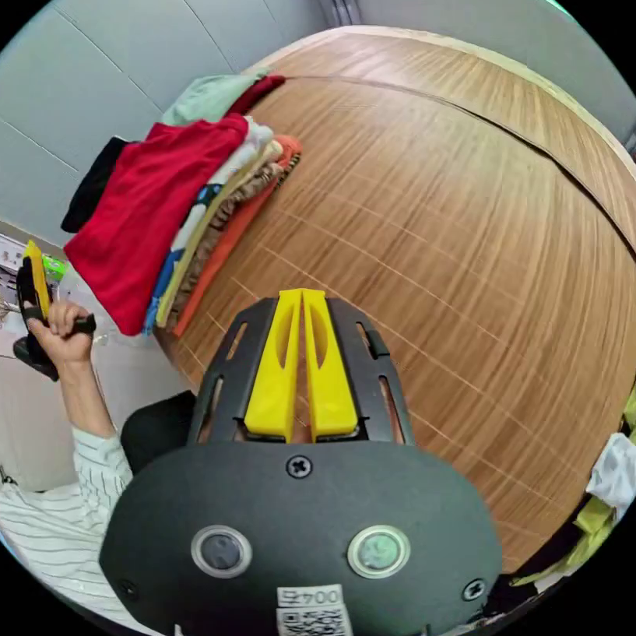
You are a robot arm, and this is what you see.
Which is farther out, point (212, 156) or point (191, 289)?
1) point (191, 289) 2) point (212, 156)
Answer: 1) point (191, 289)
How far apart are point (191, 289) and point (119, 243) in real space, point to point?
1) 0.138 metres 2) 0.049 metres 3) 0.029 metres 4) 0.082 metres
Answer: 1) 0.138 metres
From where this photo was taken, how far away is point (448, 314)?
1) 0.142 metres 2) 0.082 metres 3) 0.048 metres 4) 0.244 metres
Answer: 4) 0.244 metres
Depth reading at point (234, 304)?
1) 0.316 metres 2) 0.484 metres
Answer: 1) 0.316 metres
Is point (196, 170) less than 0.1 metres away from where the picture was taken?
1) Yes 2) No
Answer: 2) No
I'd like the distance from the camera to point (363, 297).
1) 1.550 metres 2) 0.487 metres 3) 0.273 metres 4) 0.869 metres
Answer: 3) 0.273 metres
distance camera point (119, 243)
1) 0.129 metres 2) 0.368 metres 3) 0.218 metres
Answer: 3) 0.218 metres
